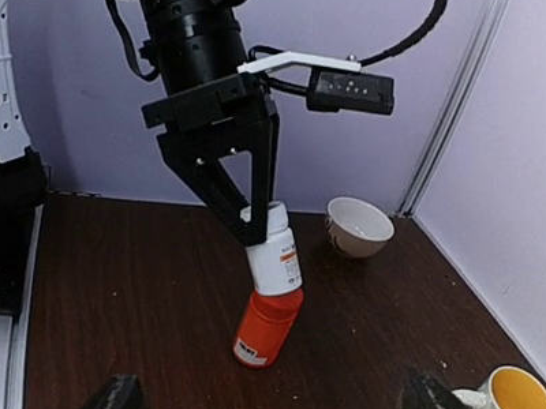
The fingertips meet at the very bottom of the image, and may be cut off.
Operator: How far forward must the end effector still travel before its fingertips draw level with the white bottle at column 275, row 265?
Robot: The white bottle at column 275, row 265: 181 millimeters.
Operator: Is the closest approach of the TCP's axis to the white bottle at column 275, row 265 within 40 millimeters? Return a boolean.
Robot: False
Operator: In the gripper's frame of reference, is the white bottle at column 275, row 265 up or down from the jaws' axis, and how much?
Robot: Shift 101 millimeters down.
